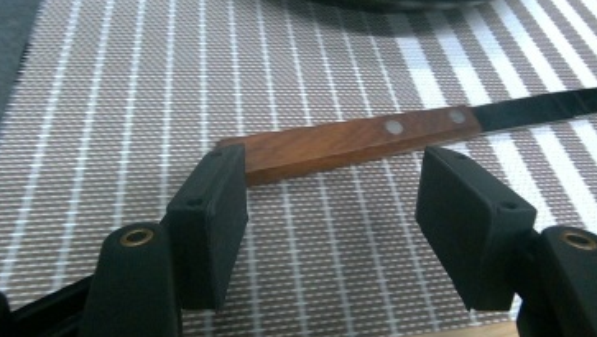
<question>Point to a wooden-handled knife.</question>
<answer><413, 129></answer>
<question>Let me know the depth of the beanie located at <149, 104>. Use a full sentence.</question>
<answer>I don't see the beanie anywhere in the frame.</answer>
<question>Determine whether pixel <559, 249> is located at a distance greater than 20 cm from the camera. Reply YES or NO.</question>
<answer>NO.</answer>
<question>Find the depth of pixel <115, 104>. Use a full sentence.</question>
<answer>Relative to the camera, pixel <115, 104> sits at a depth of 12.5 cm.</answer>
